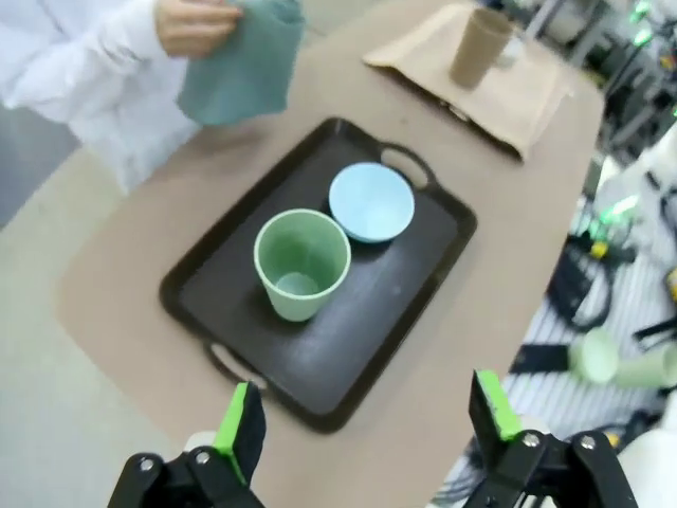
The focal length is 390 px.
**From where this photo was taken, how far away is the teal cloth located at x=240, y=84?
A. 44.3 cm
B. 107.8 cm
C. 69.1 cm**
A. 44.3 cm

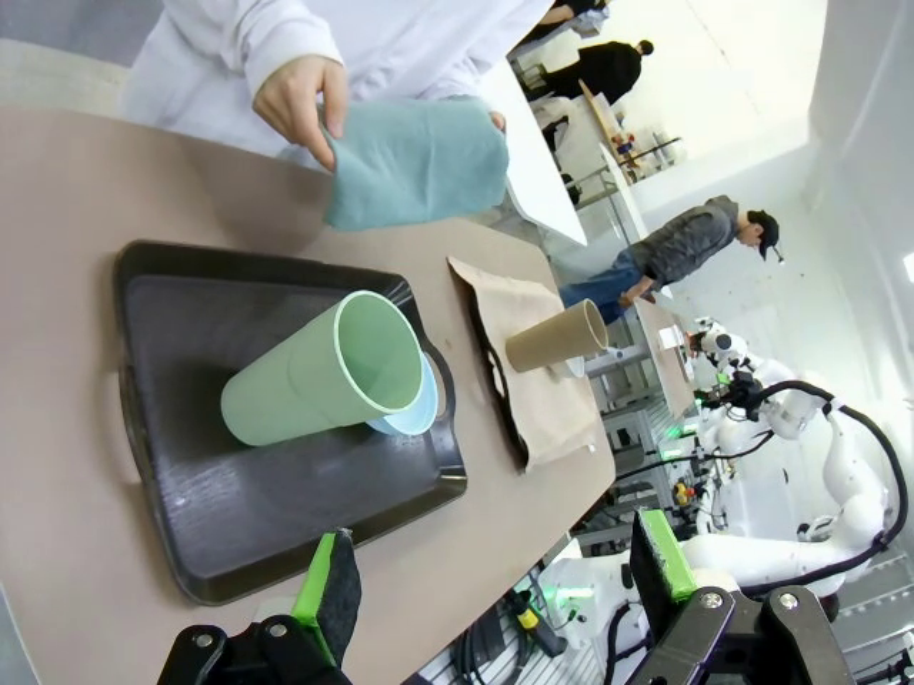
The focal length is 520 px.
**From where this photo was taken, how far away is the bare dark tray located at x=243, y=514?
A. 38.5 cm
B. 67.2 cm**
A. 38.5 cm

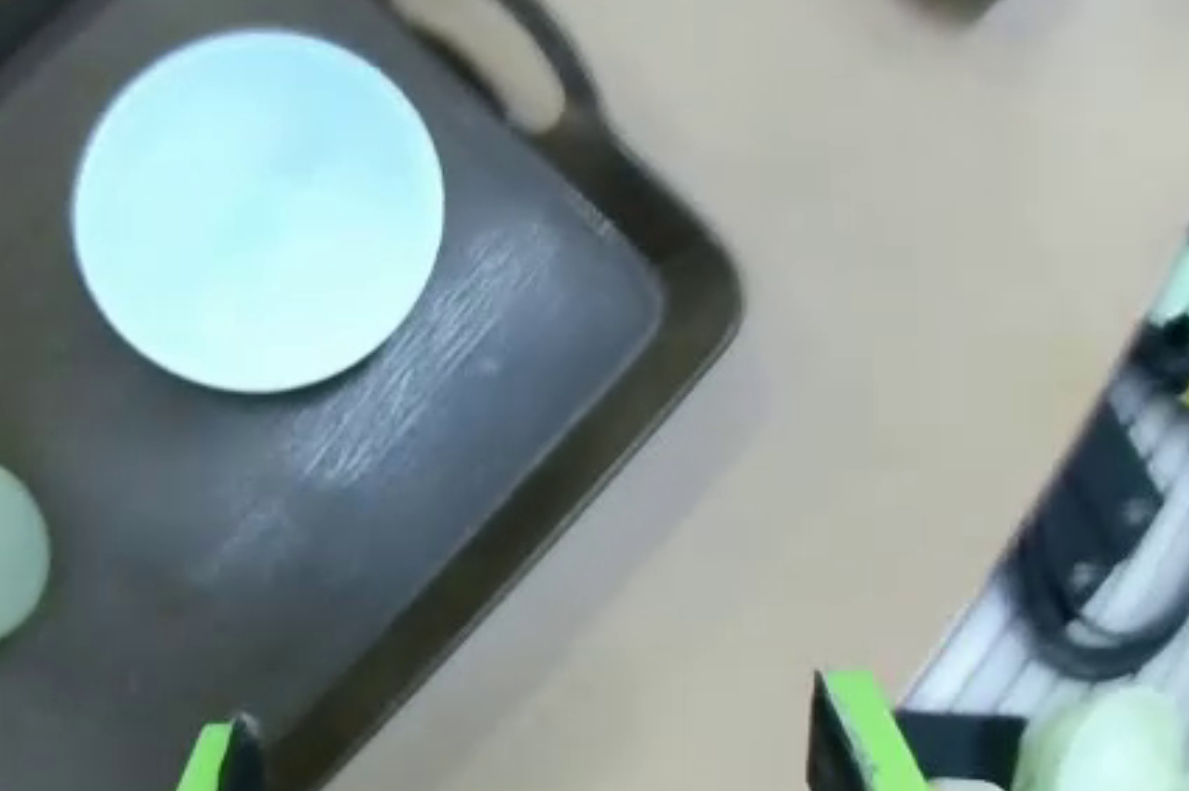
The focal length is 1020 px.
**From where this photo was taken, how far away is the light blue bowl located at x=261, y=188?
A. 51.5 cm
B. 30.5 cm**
B. 30.5 cm

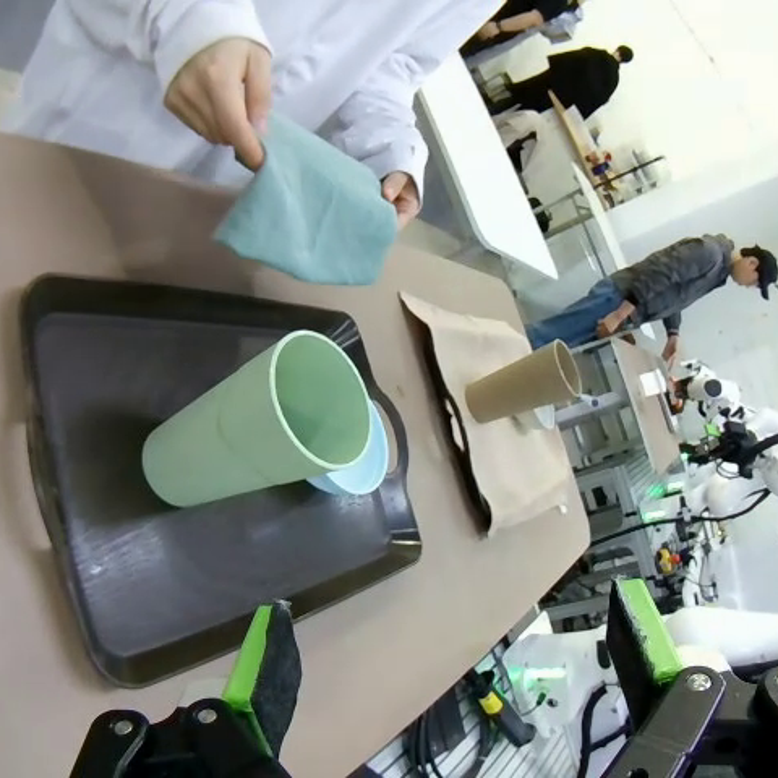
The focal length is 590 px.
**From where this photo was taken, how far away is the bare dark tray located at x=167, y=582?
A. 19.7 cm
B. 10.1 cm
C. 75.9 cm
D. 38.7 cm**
D. 38.7 cm

